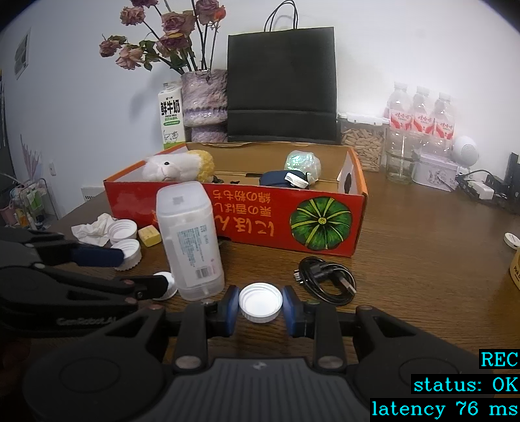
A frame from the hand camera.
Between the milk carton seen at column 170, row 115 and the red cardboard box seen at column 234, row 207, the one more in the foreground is the red cardboard box.
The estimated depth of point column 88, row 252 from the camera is six inches.
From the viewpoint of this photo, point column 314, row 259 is nine inches away.
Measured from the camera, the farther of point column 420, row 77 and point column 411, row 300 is point column 420, row 77.
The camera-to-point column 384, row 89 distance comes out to eighteen inches.
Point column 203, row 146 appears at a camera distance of eighteen inches.
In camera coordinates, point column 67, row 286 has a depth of four inches.
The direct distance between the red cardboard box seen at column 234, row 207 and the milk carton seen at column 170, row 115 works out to twenty inches.
